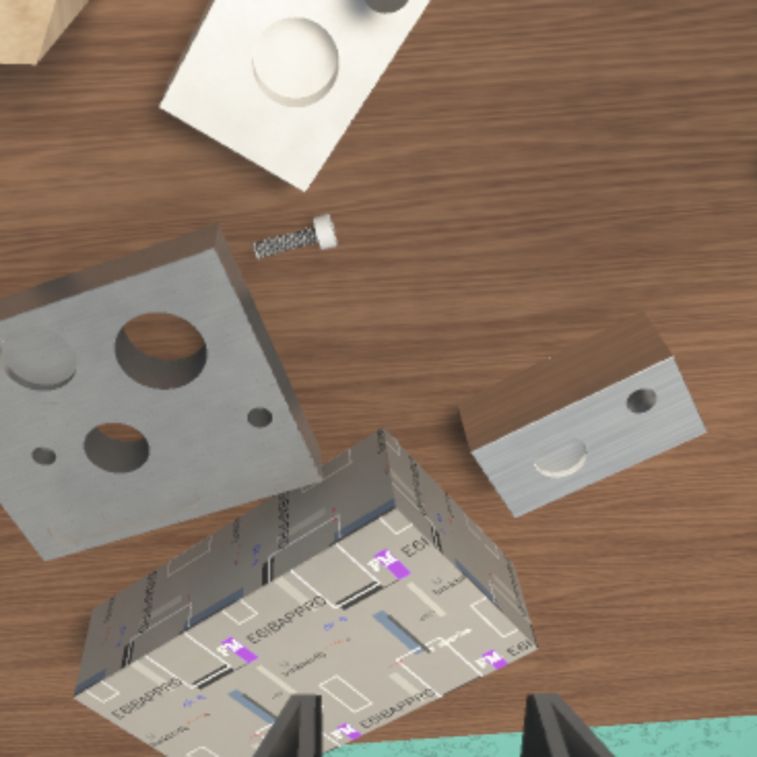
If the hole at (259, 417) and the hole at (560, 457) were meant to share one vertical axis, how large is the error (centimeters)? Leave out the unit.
15.2
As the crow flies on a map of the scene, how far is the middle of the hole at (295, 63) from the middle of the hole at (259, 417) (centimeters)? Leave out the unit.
17.7
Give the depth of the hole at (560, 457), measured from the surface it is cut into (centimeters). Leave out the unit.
0.4
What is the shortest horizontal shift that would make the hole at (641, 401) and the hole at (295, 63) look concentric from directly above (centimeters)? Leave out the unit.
22.9
